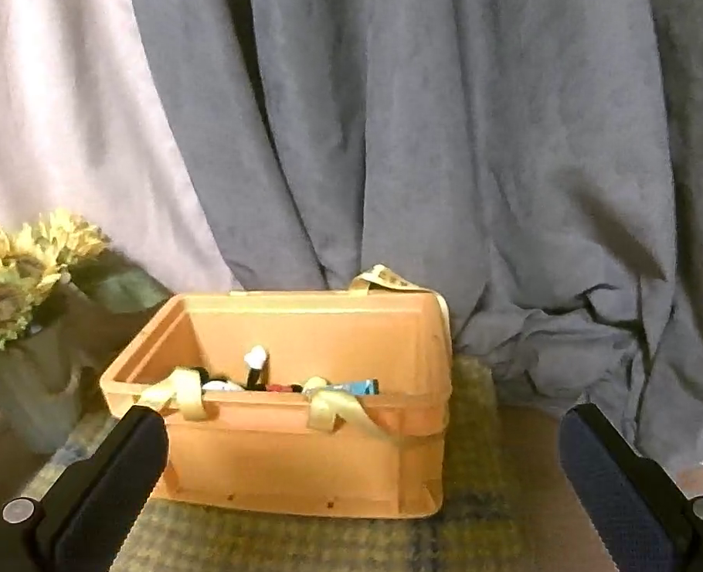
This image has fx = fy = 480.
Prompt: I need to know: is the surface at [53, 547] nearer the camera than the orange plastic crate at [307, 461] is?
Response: Yes

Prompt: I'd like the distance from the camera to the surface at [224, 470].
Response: 40.1 cm

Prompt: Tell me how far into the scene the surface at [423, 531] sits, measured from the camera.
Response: 37.9 cm

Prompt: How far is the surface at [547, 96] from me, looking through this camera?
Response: 37.5 cm

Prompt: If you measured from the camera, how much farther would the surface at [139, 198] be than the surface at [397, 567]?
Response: 18.4 cm

